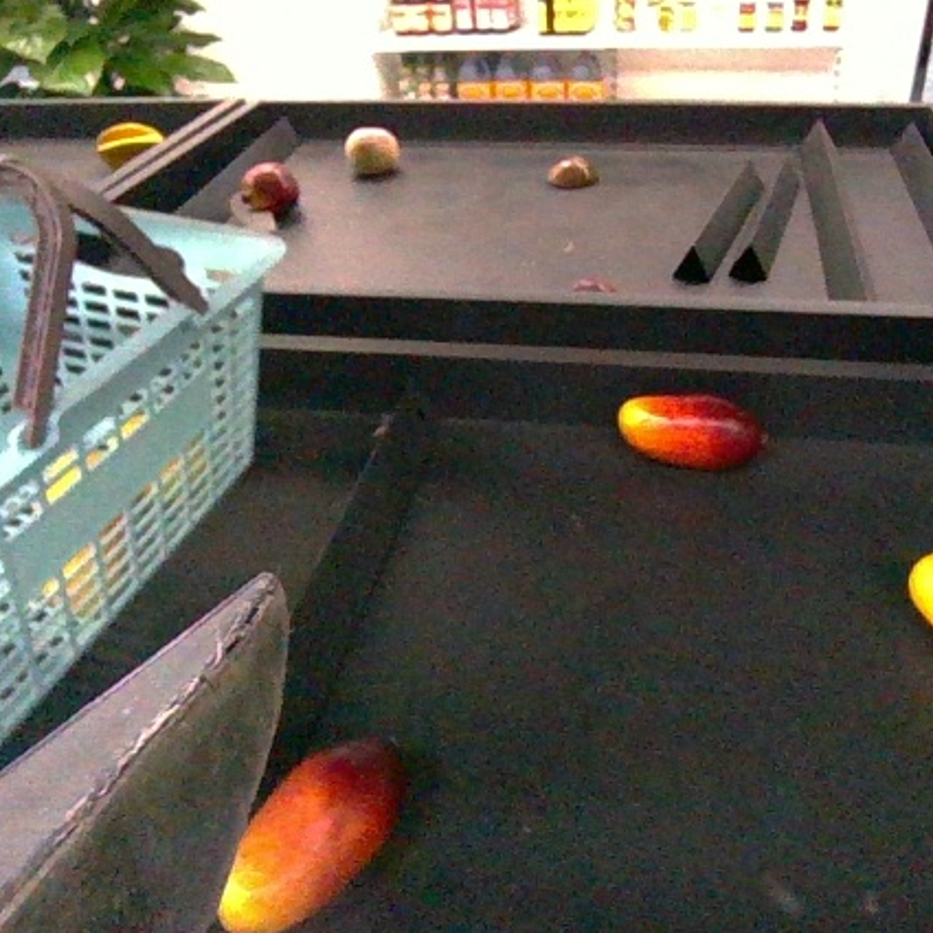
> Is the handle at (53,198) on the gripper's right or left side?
I'm going with left.
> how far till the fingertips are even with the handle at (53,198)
0.331 m ahead.
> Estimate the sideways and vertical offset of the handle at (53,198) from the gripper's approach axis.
Go 0.256 m to the left and 0.047 m down.
